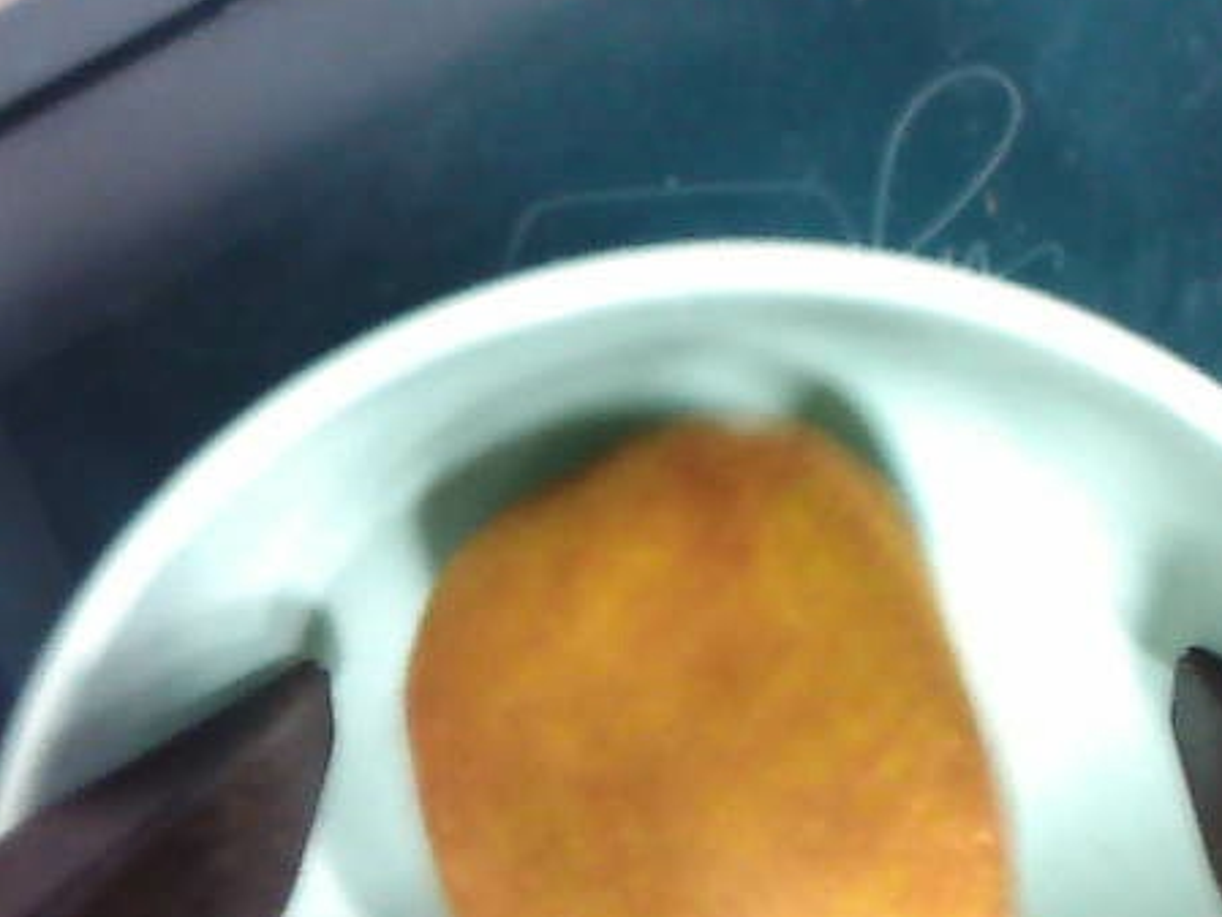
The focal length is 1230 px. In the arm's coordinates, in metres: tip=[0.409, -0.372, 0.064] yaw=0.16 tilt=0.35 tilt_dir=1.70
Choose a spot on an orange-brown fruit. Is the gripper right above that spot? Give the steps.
Orange-brown fruit: at (698, 785)
Going straight down, the gripper lands at: (768, 690)
Offset right in the picture: about -0.006 m
Offset up in the picture: about -0.003 m
Picture right, in the arm's axes = (cos(yaw), sin(yaw)) = (cos(0.16), sin(0.16)) = (0.987, 0.159)
Picture up, in the arm's axes = (-sin(yaw), cos(yaw)) = (-0.159, 0.987)
Move = offset right * picture right + offset up * picture up = -0.006 * (0.987, 0.159) + (-0.003) * (-0.159, 0.987) = (-0.005, -0.004) m
Goal = tip + move = (0.409, -0.372) + (-0.005, -0.004) = (0.404, -0.376) m
Length of the move = sqrt((-0.005)^2 + (-0.004)^2) = 0.006 m
Lined up (within 0.02 m)? 0.006 < 0.02, so yes
